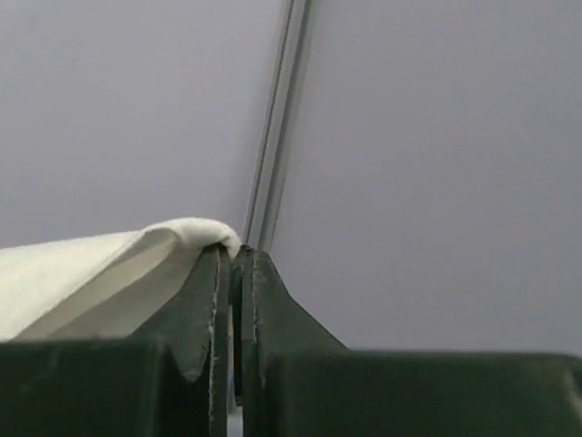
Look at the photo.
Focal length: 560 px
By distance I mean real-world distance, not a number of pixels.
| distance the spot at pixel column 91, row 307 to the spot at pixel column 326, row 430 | 138 millimeters |
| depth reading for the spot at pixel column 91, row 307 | 156 millimeters |
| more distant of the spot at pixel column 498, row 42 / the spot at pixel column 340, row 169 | The spot at pixel column 340, row 169 |
